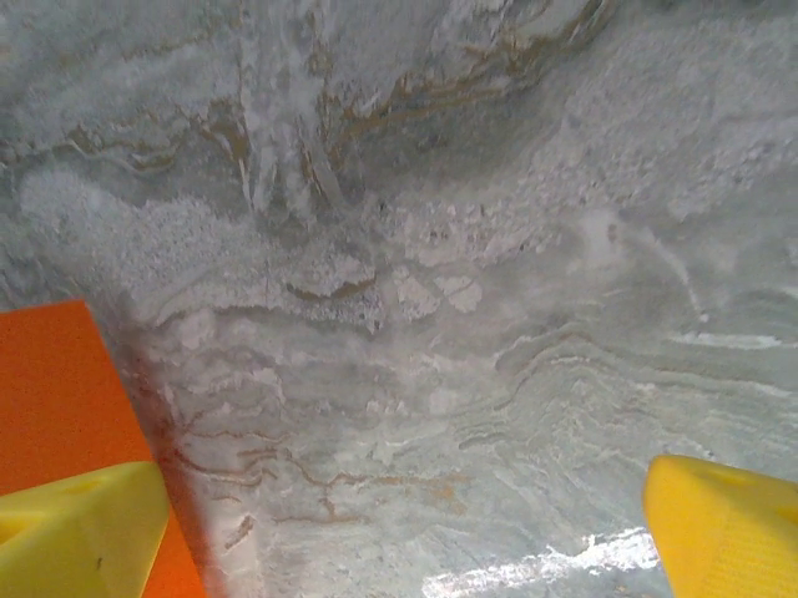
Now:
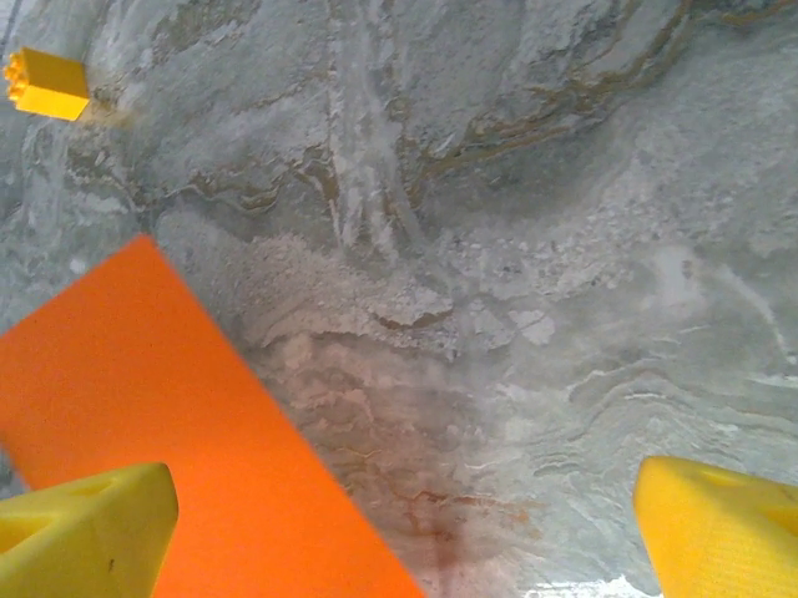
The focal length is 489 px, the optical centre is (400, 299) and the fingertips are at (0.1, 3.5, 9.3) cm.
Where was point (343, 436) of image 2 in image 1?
[250, 421]
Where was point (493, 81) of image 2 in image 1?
[423, 38]
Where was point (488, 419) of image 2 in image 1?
[411, 392]
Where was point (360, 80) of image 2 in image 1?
[278, 29]
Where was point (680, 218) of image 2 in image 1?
[606, 183]
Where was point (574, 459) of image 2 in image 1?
[499, 428]
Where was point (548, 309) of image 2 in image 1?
[475, 275]
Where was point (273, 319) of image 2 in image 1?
[169, 294]
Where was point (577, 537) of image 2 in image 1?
[502, 507]
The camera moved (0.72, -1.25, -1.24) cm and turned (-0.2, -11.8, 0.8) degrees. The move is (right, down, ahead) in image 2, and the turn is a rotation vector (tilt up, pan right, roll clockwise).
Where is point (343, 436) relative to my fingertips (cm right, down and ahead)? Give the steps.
In image 1: (250, 421)
Lens distortion: small
With the camera's turn undone = (250, 421) rotated by (0.2, 11.8, -0.8) degrees = (357, 416)
Shift in y = 416 - 436 = -20 px
Pixels from centre = 416 - 299 = 117 px
Depth = (focal length * move down - pixels from centre * move ahead) / shift = (489 * (-1.25) - 117 * (-1.24)) / (-20) = (-611.25 - (-145.08)) / (-20) = -466.17 / (-20) = 23.3 cm
Right of the camera = (x - centre x) * depth / focal length = (343 - 400) * 23.3 / 489 = -2.7 cm
Down from the camera = (y - centre y) * depth / focal length = (436 - 299) * 23.3 / 489 = 6.5 cm
From the fingertips = (right, down, depth) - fingertips = (-2.7, 6.5, 23.3) - (0.1, 3.5, 9.3) = (-2.8, 3.0, 14.0) cm
Between the fingers? no
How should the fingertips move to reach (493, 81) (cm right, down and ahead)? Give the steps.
In image 1: (423, 38)
Lens distortion: small
With the camera's turn undone = (423, 38) rotated by (0.2, 11.8, -0.8) degrees = (523, 27)
Shift in y = 27 - 81 = -54 px
Pixels from centre = 27 - 299 = -272 px
Depth = (focal length * move down - pixels from centre * move ahead) / shift = (489 * (-1.25) - (-272) * (-1.24)) / (-54) = (-611.25 - 337.28) / (-54) = -948.53 / (-54) = 17.6 cm
Right of the camera = (x - centre x) * depth / focal length = (493 - 400) * 17.6 / 489 = 3.3 cm
Down from the camera = (y - centre y) * depth / focal length = (81 - 299) * 17.6 / 489 = -7.8 cm
From the fingertips = (right, down, depth) - fingertips = (3.3, -7.8, 17.6) - (0.1, 3.5, 9.3) = (3.2, -11.3, 8.3) cm
Between the fingers? no
